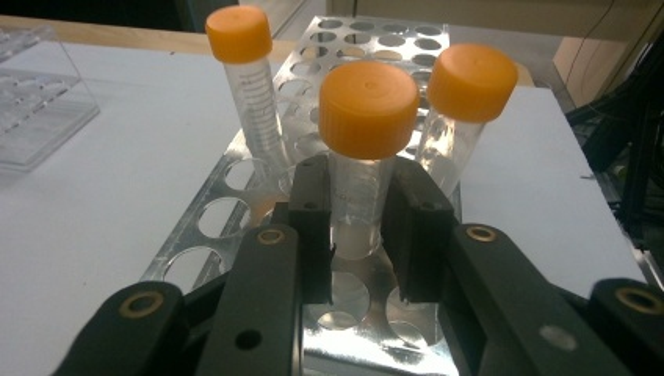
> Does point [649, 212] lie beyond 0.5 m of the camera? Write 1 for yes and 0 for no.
1
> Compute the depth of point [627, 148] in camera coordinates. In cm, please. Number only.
118.5
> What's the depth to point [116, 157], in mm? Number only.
257
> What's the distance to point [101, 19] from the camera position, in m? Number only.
1.250
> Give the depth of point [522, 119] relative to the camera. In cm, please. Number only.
29.5
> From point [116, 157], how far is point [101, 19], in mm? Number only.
1349
